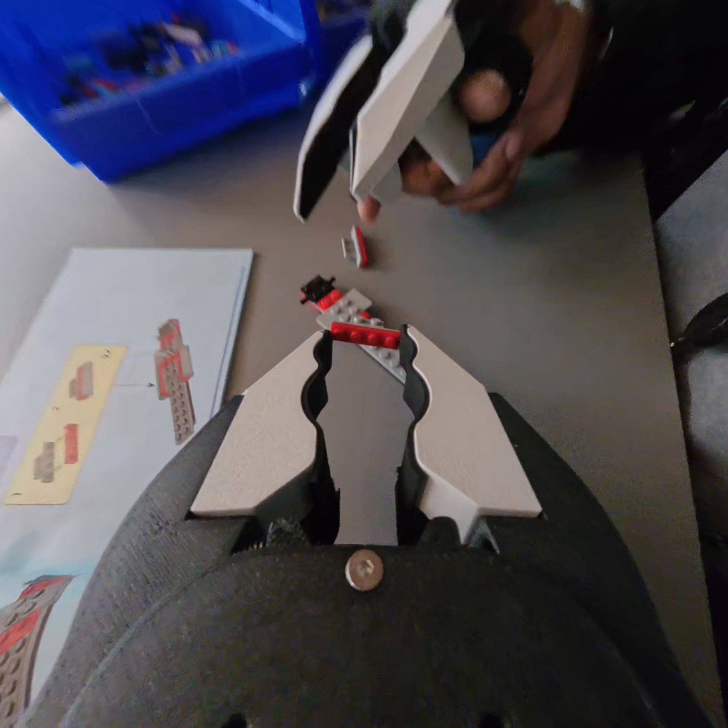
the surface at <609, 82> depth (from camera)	19.5 centimetres
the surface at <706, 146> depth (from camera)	21.6 centimetres
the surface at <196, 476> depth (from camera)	7.0 centimetres
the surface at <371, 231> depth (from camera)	22.6 centimetres
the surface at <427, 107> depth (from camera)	11.0 centimetres
